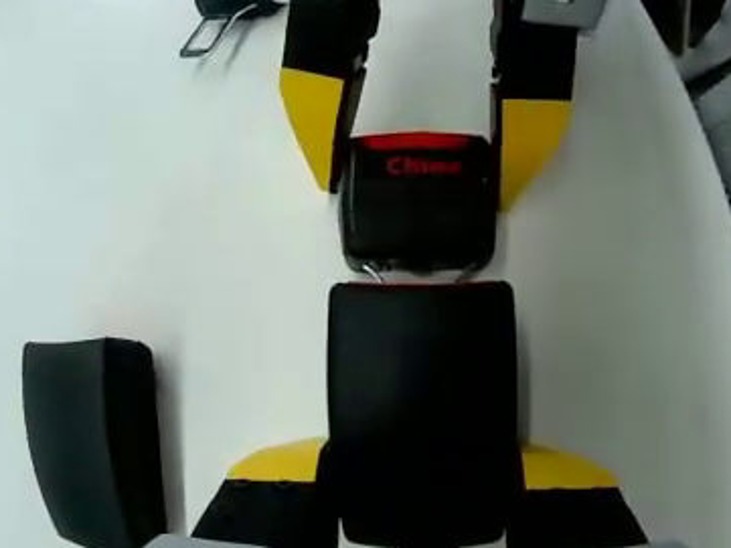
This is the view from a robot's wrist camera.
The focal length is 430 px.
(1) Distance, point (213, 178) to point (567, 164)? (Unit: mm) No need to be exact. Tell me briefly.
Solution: roughly 141 millimetres
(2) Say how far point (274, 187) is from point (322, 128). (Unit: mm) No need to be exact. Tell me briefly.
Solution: About 37 millimetres.
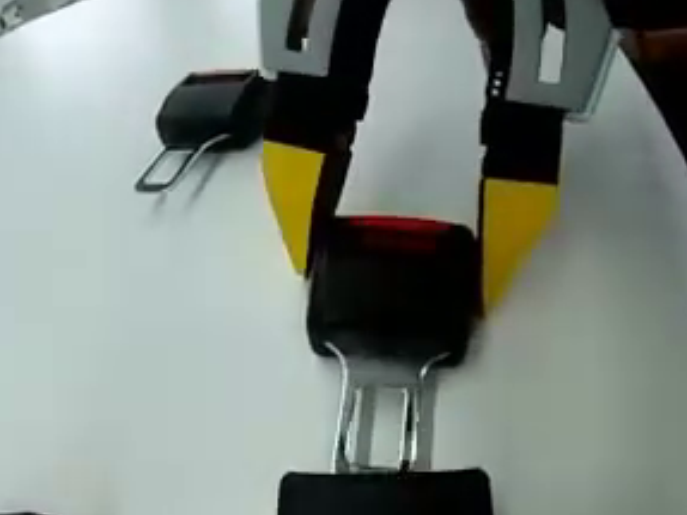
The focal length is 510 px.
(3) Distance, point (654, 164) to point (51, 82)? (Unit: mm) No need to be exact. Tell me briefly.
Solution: roughly 407 millimetres
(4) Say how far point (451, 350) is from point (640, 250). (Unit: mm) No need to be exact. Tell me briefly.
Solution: About 98 millimetres.
